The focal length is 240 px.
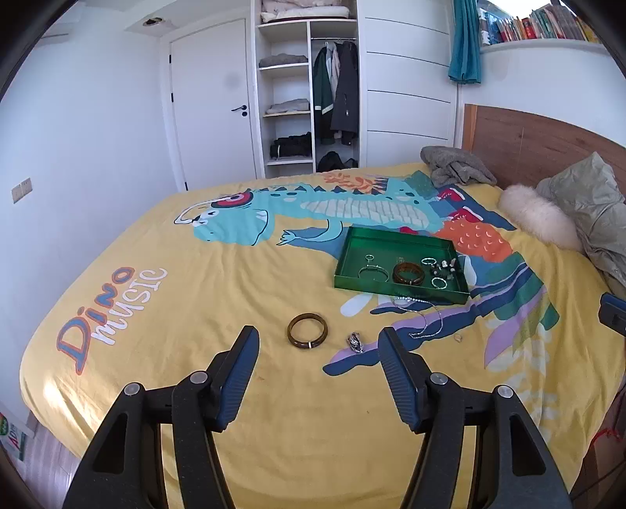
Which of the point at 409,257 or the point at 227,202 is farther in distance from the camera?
the point at 227,202

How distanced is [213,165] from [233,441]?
2468 millimetres

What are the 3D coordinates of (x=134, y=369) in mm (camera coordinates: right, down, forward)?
(-347, 193, 325)

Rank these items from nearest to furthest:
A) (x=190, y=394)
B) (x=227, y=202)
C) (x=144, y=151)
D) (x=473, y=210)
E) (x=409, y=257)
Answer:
(x=190, y=394)
(x=409, y=257)
(x=473, y=210)
(x=227, y=202)
(x=144, y=151)

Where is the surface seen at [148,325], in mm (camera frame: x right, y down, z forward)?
(-374, 128, 423)

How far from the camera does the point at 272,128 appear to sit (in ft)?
5.728

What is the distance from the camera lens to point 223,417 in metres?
0.061

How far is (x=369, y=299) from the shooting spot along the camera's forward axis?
48.3 cm

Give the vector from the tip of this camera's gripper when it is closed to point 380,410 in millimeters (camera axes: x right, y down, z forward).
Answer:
(92, 178, 174)

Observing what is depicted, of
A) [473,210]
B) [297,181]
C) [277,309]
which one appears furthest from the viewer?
[297,181]

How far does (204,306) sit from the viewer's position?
0.481 m

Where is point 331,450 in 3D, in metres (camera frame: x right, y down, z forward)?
(0.018, 0.249, 0.259)

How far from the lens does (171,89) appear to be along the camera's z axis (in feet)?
5.222

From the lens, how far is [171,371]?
33.8 cm

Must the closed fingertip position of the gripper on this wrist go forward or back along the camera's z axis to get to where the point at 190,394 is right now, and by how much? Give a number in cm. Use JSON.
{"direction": "back", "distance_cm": 6.8}

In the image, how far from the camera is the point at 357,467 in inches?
9.24

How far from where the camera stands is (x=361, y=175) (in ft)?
3.980

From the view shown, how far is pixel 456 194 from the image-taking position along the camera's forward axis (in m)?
0.824

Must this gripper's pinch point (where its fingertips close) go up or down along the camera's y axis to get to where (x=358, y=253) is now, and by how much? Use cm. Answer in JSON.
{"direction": "up", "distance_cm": 7.0}

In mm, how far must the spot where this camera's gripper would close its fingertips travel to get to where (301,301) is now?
362

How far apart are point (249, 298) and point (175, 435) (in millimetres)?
466

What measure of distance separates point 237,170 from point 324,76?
4.163ft

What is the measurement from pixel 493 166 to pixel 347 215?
0.986 metres

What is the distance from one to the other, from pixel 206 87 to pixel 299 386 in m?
2.528

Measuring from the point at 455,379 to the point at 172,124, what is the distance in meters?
2.830

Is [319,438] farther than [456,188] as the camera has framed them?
No
